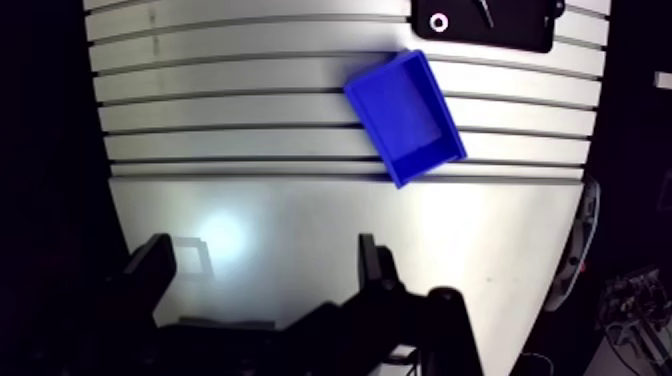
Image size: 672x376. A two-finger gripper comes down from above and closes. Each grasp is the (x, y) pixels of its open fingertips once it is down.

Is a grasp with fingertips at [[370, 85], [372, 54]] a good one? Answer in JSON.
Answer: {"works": false, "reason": "off_balance"}

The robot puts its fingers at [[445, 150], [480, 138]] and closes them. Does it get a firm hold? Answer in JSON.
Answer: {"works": false, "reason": "off_balance"}

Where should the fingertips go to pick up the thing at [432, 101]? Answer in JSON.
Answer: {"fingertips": [[424, 117], [461, 113]]}

